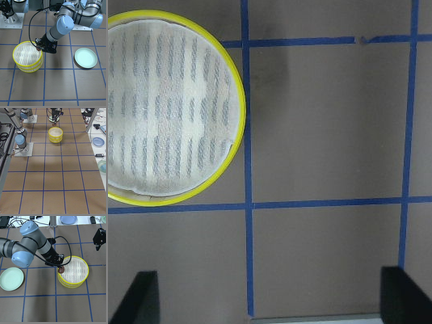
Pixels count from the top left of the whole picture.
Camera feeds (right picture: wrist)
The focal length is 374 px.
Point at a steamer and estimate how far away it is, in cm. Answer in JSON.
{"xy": [152, 128], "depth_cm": 45.7}
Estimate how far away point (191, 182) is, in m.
0.457
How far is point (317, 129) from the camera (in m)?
0.548
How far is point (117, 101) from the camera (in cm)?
45.1
